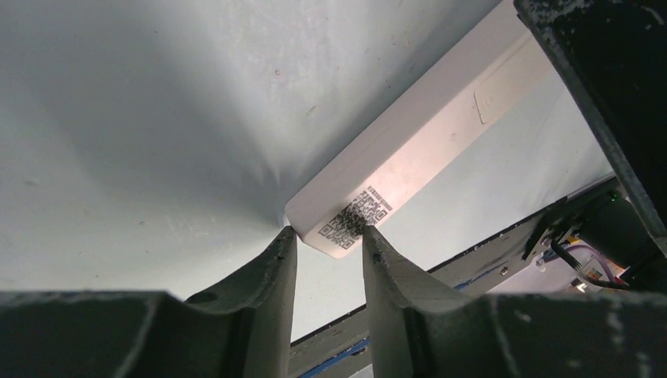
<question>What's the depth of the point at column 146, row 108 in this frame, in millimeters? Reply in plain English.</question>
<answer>From the viewpoint of this photo, the point at column 146, row 108 is 93 mm away.</answer>
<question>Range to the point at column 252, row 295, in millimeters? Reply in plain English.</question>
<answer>Measured from the camera, the point at column 252, row 295 is 74 mm away.</answer>
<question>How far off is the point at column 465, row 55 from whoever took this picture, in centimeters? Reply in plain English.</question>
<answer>From where the picture was taken, the point at column 465, row 55 is about 12.9 cm away.</answer>
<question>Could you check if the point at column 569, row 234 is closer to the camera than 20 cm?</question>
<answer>No.</answer>
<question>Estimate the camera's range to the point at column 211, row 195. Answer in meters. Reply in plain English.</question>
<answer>In this image, the depth of the point at column 211, row 195 is roughly 0.122 m.</answer>
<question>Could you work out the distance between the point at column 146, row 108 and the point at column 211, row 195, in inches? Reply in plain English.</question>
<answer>Straight-line distance, the point at column 146, row 108 to the point at column 211, row 195: 1.5 in.</answer>
